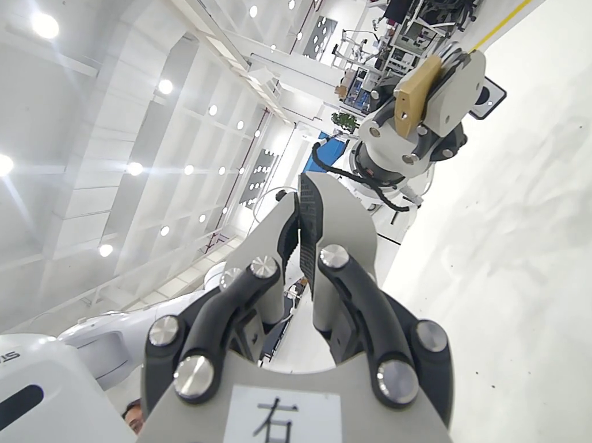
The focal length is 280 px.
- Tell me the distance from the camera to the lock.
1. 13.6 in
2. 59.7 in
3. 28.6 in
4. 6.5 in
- 4
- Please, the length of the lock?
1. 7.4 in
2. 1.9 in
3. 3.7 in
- 2
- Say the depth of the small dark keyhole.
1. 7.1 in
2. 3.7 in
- 1
